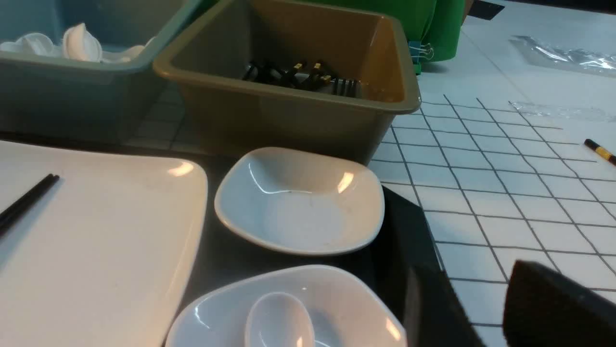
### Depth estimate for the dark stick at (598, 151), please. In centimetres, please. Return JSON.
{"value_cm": 51.9}

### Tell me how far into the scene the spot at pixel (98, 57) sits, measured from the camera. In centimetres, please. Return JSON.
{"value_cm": 48.4}

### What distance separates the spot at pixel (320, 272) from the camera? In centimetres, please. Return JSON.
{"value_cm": 26.8}

